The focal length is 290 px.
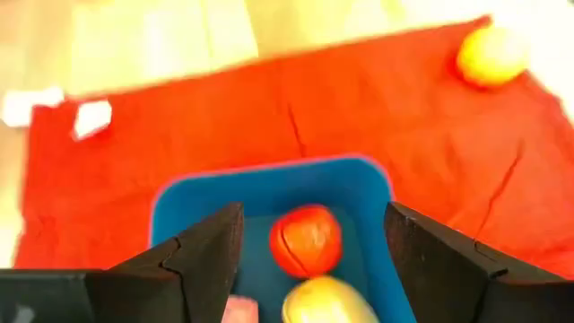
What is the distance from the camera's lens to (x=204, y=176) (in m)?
0.165

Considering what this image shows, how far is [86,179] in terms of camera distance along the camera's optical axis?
0.235 meters

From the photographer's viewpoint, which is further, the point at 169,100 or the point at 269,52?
the point at 269,52

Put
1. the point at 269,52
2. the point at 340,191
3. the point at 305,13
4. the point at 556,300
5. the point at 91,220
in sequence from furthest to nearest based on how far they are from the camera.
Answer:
the point at 305,13
the point at 269,52
the point at 91,220
the point at 340,191
the point at 556,300

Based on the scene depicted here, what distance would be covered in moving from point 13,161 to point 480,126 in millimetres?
398

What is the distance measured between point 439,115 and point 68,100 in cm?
33.8

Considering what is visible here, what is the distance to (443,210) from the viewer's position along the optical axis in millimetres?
210

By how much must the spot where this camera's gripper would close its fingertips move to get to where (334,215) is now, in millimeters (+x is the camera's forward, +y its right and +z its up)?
(101, 23, -18)

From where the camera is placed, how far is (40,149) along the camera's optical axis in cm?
25.0

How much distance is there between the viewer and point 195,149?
244mm

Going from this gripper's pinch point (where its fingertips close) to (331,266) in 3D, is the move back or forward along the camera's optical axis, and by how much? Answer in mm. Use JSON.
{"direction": "forward", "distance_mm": 64}

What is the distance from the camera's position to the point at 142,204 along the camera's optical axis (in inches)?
8.84

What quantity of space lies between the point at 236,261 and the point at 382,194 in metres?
0.093

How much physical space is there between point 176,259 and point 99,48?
0.334 m

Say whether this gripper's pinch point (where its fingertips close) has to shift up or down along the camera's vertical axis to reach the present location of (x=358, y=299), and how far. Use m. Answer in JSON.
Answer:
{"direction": "down", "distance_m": 0.057}

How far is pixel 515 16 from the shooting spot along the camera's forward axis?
29.6 centimetres

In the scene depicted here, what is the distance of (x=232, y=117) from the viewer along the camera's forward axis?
256mm

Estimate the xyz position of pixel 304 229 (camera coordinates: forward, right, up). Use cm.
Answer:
(16.8, 0.9, -3.7)

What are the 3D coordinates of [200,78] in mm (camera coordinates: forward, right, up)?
(278, -86, 83)

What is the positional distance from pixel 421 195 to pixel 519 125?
0.356 feet

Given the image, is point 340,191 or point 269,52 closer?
point 340,191

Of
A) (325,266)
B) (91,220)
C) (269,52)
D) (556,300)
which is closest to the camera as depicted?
(556,300)

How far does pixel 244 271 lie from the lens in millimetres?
197

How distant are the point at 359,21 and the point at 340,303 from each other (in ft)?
0.895

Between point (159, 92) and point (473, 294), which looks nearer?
point (473, 294)

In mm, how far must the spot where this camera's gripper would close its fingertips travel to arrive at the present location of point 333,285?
74

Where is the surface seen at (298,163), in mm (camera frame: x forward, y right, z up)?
(165, 5, 1)
